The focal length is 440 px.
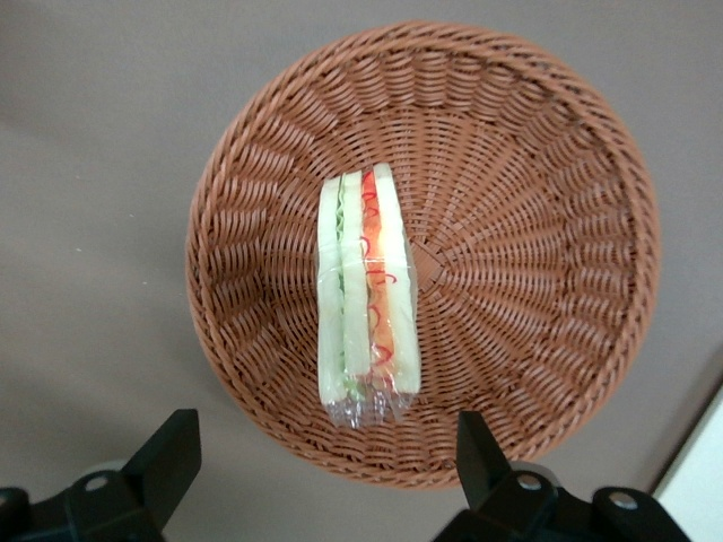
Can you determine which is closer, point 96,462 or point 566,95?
point 566,95

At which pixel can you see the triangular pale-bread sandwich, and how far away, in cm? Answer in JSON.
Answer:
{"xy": [367, 300], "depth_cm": 22.8}

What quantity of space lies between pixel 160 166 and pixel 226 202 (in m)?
0.077

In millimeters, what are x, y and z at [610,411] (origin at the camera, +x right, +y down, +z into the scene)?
(195, 107, 345)

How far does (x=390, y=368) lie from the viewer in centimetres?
21.1

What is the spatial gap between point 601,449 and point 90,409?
408mm

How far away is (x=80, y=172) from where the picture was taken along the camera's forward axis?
1.022ft

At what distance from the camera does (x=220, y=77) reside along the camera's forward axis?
11.87 inches

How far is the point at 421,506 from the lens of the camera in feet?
1.177

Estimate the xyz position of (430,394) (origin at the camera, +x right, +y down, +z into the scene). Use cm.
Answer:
(5.0, 8.8, 32.8)

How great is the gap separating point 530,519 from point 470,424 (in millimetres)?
44

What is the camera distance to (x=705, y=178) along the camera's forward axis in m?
0.315

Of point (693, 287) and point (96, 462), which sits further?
point (96, 462)

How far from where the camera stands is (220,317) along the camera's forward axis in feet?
0.932

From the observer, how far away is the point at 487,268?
307 millimetres

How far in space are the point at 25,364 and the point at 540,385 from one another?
38.6 cm

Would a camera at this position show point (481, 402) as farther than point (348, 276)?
Yes

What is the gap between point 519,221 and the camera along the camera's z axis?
299mm
